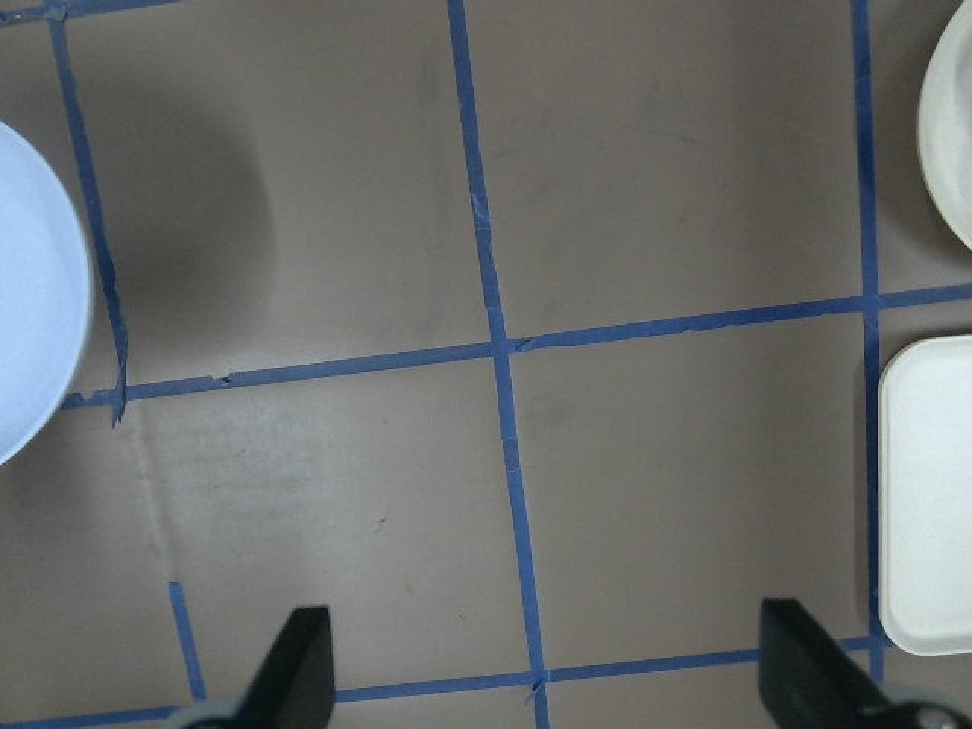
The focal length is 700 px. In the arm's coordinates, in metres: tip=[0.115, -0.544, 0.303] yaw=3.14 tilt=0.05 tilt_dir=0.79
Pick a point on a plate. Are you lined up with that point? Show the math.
Plate: at (46, 265)
Where the gripper would land: (524, 393)
Error right in the image ≈ -0.298 m
Error up in the image ≈ 0.091 m
Image right, in the arm's axes = (cos(yaw), sin(yaw)) = (cos(3.14), sin(3.14)) = (-1.000, 0.002)
Image up, in the arm's axes = (-sin(yaw), cos(yaw)) = (-0.002, -1.000)
Move = error right × image right + error up × image up = -0.298 × (-1.000, 0.002) + 0.091 × (-0.002, -1.000) = (0.298, -0.092) m
Goal = tip + move = (0.115, -0.544) + (0.298, -0.092) = (0.413, -0.636) m
Length of the move = √(0.298² + (-0.092)²) = 0.312 m
Lined up (within 0.02 m)? 0.312 ≥ 0.02, so no
